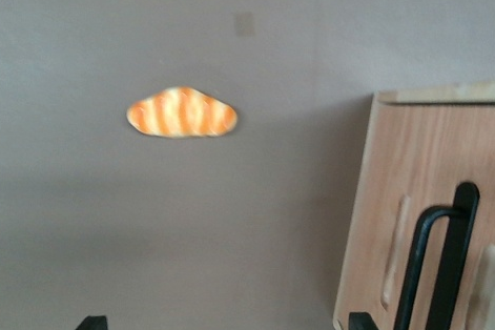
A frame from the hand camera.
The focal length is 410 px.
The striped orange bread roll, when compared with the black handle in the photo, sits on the left.
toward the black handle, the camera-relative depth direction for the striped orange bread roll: closer
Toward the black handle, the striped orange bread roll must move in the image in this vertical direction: down.
